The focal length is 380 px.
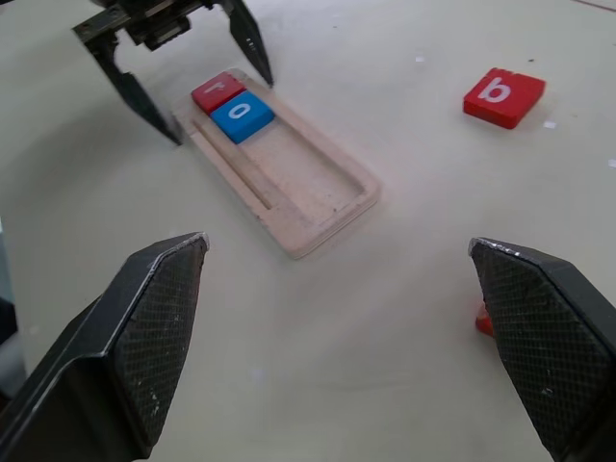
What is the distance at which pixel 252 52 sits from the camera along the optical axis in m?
0.27

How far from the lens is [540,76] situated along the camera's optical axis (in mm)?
201

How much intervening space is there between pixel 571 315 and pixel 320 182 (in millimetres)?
153

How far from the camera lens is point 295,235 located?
0.627ft

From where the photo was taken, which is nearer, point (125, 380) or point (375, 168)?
point (125, 380)

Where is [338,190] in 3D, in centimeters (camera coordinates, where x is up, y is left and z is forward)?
(2.1, -1.8, 20.0)

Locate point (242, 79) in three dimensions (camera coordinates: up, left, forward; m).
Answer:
(0.112, 0.045, 0.280)

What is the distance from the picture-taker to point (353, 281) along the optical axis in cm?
17.1

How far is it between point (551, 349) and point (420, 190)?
0.414 ft

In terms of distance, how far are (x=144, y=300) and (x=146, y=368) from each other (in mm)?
12

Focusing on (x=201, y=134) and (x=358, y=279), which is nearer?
(x=358, y=279)

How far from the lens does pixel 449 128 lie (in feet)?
0.66

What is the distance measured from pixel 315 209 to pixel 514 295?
126mm

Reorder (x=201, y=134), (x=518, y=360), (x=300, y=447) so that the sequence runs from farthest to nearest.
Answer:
(x=201, y=134) → (x=300, y=447) → (x=518, y=360)

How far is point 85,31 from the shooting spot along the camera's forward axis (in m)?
0.23

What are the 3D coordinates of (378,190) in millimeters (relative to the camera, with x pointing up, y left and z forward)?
(21, -38, 193)

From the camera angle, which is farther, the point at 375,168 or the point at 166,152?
the point at 166,152

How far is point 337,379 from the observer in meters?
0.15

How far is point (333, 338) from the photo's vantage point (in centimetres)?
16.0

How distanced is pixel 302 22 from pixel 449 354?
0.27 m

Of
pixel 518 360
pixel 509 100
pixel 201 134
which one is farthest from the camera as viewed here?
pixel 201 134

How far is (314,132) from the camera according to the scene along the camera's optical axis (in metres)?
0.23

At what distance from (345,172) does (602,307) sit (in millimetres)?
150
